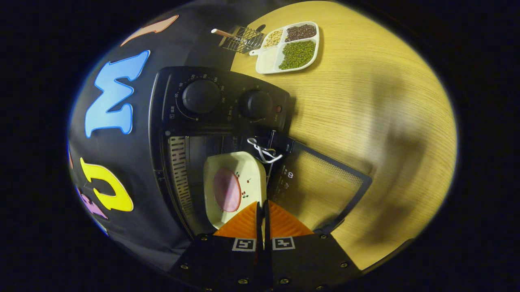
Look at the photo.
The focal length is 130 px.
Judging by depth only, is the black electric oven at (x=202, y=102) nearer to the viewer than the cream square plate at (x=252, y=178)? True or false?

true

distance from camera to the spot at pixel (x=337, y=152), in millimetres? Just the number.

141

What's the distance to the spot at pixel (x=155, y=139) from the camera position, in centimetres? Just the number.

9.4

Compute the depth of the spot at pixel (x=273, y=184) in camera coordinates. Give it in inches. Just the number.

7.0

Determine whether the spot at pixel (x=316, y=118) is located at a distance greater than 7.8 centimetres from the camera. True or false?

true

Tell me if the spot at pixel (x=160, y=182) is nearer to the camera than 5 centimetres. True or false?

false

